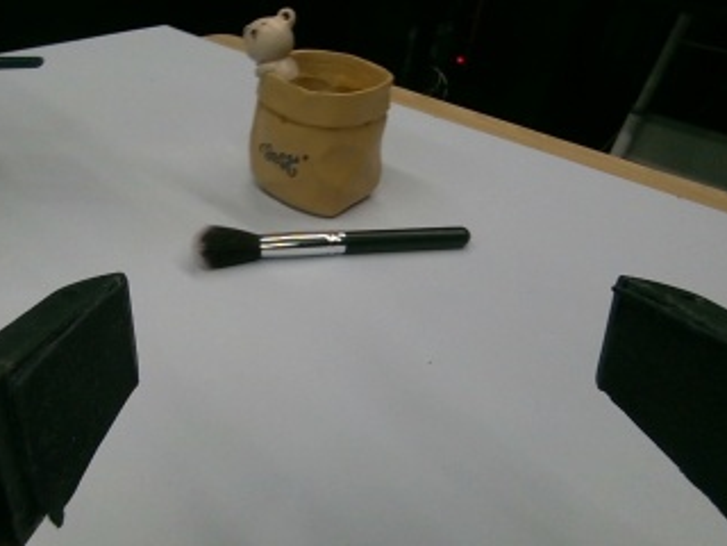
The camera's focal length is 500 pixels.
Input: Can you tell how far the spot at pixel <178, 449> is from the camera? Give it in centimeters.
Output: 17.1 cm.
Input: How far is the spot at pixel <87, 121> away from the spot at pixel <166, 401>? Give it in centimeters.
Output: Best guess: 28.9 cm.
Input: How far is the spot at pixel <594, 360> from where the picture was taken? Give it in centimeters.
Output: 23.3 cm, roughly.
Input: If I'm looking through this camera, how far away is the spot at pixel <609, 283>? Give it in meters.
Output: About 0.282 m.
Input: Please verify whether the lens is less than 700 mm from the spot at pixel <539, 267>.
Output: yes
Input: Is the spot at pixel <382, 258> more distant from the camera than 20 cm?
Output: yes
